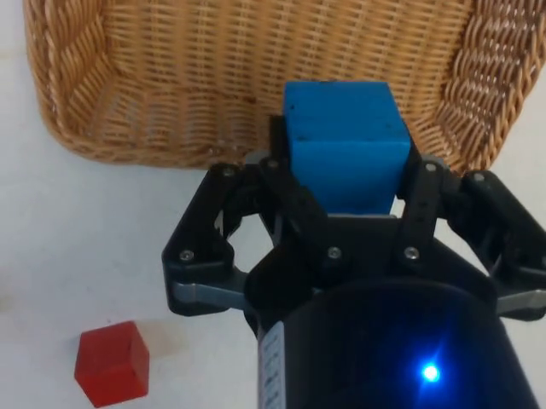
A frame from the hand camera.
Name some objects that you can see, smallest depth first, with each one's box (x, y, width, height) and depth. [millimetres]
wicker basket: [24, 0, 522, 171]; 341 mm
red cube: [74, 321, 75, 86]; 445 mm

